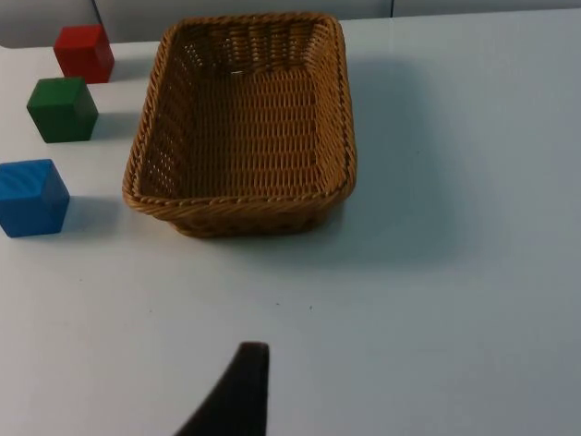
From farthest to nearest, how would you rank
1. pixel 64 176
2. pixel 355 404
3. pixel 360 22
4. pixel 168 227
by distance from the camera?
pixel 360 22
pixel 64 176
pixel 168 227
pixel 355 404

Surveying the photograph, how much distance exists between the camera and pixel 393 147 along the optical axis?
58.8 centimetres

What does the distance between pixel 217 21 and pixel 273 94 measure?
0.339 feet

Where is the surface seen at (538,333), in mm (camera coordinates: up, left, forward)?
(-88, -190, 432)

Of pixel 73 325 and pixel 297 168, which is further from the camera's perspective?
pixel 297 168

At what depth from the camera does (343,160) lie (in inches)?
19.06

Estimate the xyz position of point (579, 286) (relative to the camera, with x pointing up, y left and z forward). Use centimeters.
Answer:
(-5.6, -23.4, 45.8)

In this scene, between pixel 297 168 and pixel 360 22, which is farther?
pixel 360 22

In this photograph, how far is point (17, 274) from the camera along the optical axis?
19.93 inches

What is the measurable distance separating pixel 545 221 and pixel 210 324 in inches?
12.16

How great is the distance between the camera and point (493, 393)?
0.403m

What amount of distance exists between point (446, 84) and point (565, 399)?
0.381 metres

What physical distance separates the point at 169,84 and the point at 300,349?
318 millimetres

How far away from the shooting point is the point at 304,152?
585 mm

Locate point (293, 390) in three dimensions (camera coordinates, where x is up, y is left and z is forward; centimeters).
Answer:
(-12.7, -0.2, 41.4)

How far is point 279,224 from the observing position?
19.51 inches

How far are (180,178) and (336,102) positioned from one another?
0.171 meters

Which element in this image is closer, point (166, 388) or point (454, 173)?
point (166, 388)

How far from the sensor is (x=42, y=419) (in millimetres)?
413

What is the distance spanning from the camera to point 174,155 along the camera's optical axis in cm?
56.5

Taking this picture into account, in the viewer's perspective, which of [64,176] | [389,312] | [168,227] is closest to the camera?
[389,312]

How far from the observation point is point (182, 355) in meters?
0.439

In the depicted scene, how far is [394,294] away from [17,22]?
2.267 ft
